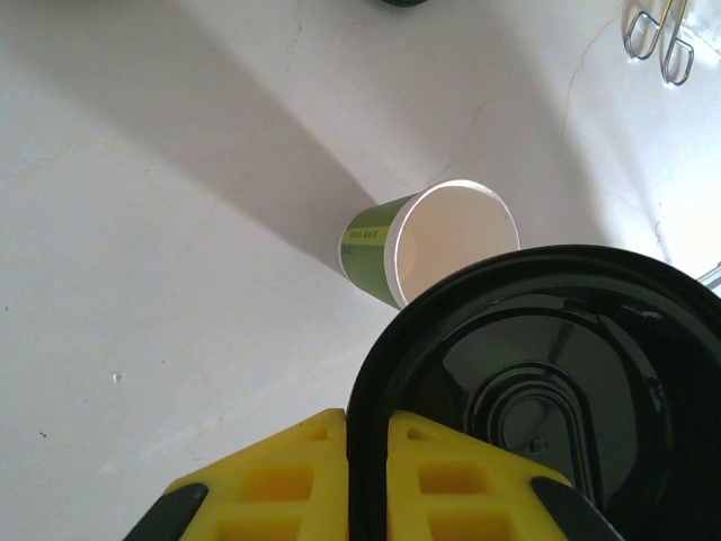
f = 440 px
Depth of the round black lid located at column 552, row 395 from the viewer in cm? Number only.
=> 10.8
Does the gap between the lens and the takeout coffee cup located at column 383, row 242 exceed 45 cm?
=> No.
Is point column 432, row 445 nearer the camera than point column 498, row 425, or is it the reverse?
=> point column 432, row 445
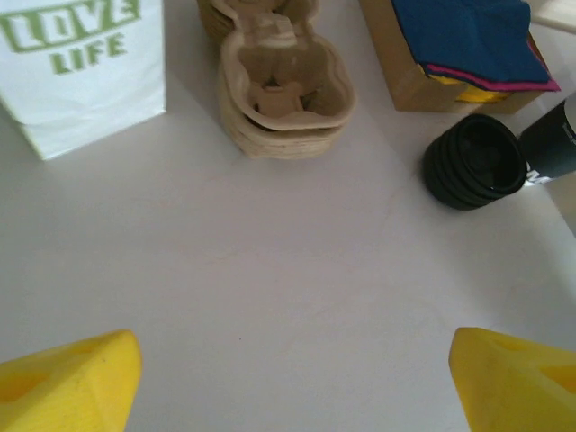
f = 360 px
Depth of the pale tabletop located at column 270, row 270 from the viewer in cm? Number only.
=> 30.8
Does the gap between the lens and the brown cardboard box located at column 409, row 83 exceed 20 cm?
=> Yes.
Is point column 190, row 243 nearer the camera than point column 207, row 418, or is it the reverse?
=> point column 207, row 418
